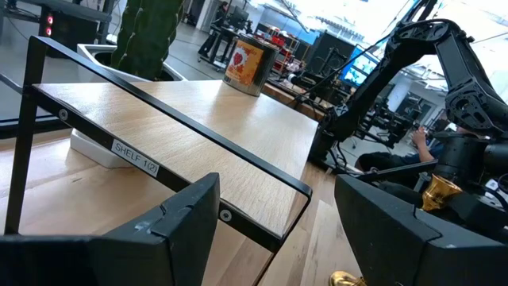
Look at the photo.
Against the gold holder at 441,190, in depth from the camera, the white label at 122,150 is closer.
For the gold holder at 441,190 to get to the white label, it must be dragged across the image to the left.
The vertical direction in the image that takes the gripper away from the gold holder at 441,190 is up.
